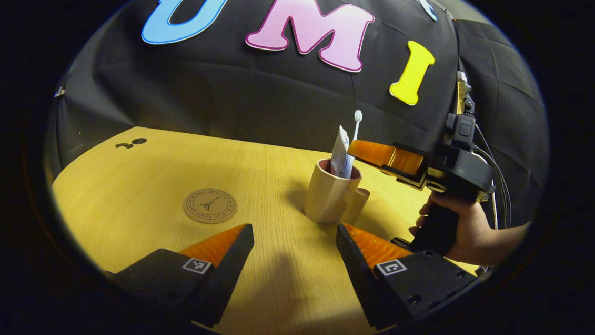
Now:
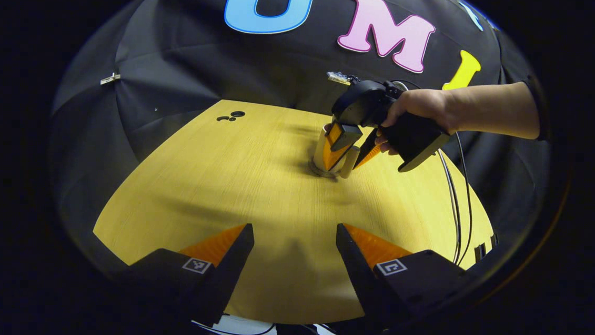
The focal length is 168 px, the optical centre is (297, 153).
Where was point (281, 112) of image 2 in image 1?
[185, 138]
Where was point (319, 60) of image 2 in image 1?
[226, 68]
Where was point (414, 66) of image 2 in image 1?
[349, 64]
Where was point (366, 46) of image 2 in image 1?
[282, 42]
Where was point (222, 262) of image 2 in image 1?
on the gripper
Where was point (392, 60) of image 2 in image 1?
[319, 58]
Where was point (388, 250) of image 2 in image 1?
on the gripper
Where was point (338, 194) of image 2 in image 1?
hidden
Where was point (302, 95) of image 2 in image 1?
[210, 115]
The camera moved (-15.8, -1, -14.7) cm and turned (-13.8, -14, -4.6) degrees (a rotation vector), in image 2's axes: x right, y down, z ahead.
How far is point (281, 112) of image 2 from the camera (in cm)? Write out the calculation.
Match in image 1: (185, 138)
Lens distortion: too large to triangulate
Estimated depth ≈ 60.9 cm
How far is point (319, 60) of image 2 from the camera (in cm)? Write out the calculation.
Match in image 1: (226, 68)
Lens distortion: too large to triangulate
Estimated depth ≈ 48.2 cm
